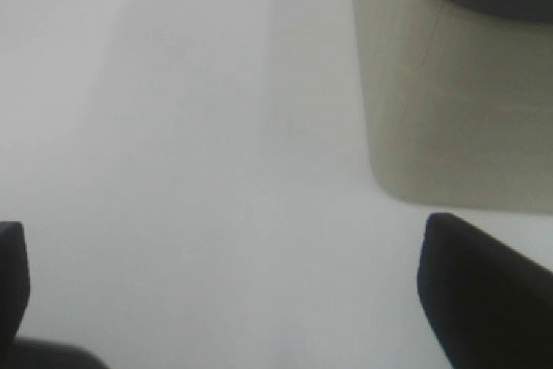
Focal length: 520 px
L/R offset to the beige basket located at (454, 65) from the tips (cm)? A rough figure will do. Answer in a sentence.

The off-center distance of the beige basket located at (454, 65) from the gripper centerline is 13 centimetres right.

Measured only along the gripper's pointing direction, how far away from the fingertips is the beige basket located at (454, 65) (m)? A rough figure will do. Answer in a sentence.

Moving straight along its axis, the tool tip reaches the level of the beige basket located at (454, 65) after 0.16 metres.

